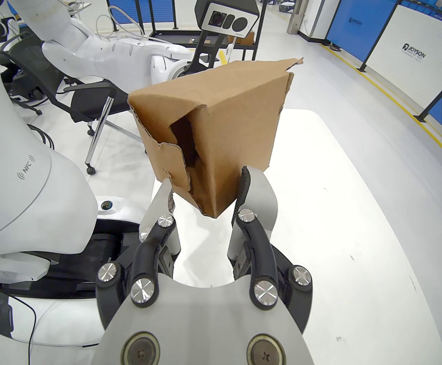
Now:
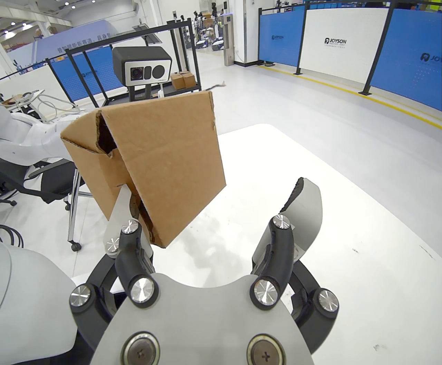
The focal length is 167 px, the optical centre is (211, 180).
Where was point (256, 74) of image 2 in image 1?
[316, 54]
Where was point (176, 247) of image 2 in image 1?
hidden
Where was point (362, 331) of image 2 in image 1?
[331, 324]
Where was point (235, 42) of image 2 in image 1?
[307, 10]
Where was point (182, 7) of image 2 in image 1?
out of view
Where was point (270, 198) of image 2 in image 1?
[291, 187]
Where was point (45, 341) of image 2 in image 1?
[63, 239]
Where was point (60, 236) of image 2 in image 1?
[78, 157]
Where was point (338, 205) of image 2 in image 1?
[352, 216]
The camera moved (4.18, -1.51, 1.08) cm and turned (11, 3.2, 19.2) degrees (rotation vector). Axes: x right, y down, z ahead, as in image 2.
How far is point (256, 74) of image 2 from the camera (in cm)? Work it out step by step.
In image 1: (316, 54)
Lens distortion: too large to triangulate
Estimated depth ~ 344.9 cm
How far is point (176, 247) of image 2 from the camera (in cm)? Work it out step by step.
In image 1: hidden, so can't triangulate
Estimated depth ~ 38.4 cm
